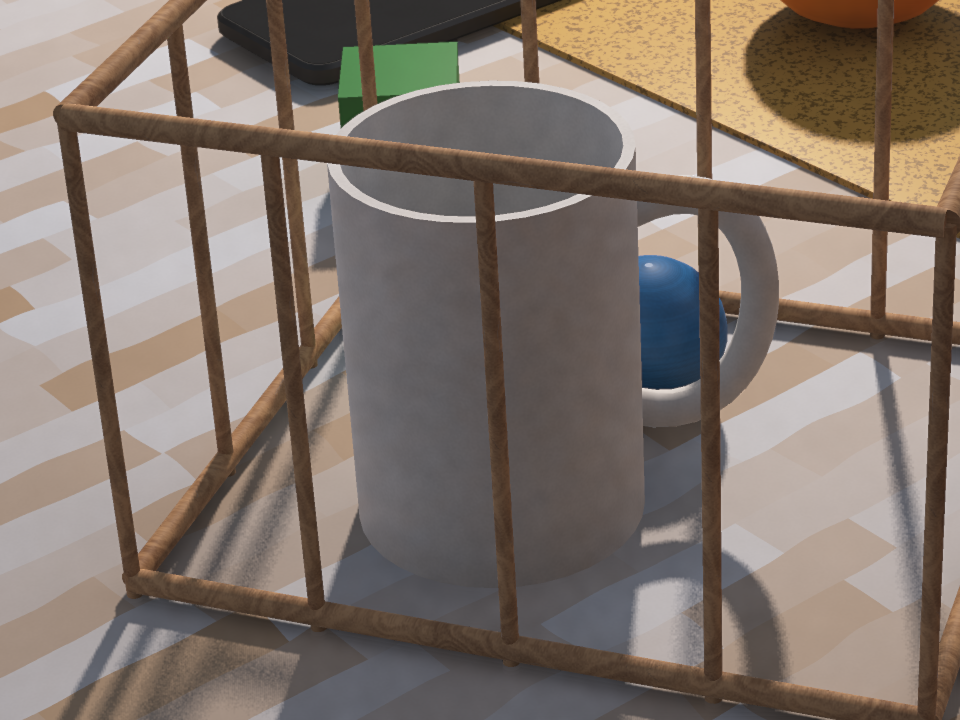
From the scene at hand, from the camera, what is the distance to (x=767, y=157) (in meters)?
0.90

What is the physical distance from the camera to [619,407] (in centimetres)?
69.5

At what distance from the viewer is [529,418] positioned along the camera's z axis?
2.225 ft

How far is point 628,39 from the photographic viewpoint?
974 mm

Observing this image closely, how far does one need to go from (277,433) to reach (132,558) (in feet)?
0.27

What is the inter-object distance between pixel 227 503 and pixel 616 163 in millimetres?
144

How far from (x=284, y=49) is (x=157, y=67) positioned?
242 millimetres

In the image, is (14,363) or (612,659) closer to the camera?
(612,659)

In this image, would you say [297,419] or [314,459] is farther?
[314,459]

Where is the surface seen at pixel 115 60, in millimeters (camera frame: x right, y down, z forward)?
(-87, -71, 656)

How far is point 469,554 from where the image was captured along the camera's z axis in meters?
0.70

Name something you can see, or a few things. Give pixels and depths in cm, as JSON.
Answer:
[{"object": "mug", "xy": [545, 336], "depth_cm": 66.8}]

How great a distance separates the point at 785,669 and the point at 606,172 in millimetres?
145

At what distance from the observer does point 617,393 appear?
2.272 ft

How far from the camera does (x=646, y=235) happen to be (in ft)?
2.81

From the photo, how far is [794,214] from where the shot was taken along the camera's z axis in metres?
0.58

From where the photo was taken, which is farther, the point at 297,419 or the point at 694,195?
the point at 297,419

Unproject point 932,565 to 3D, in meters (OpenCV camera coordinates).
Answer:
(0.101, 0.046, 0.617)
